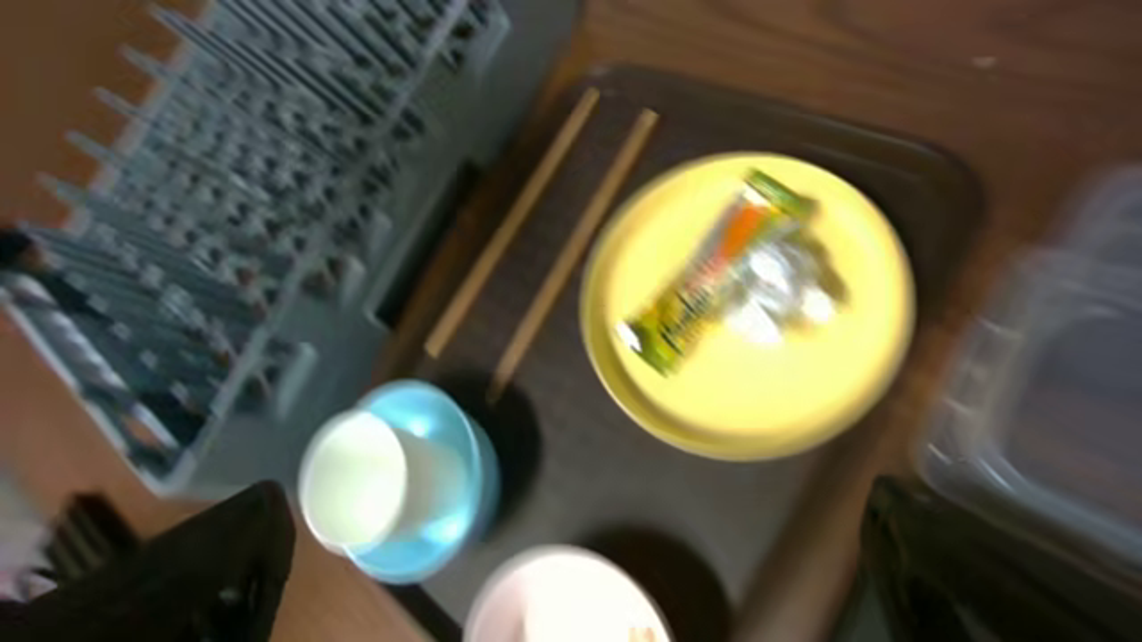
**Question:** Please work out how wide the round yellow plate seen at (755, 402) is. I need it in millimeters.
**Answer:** 191 mm

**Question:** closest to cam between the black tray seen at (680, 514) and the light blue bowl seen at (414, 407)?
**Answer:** the black tray

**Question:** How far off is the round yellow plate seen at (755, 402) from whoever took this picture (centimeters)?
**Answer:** 33.8 cm

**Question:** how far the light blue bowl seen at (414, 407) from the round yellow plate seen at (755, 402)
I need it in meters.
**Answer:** 0.221 m

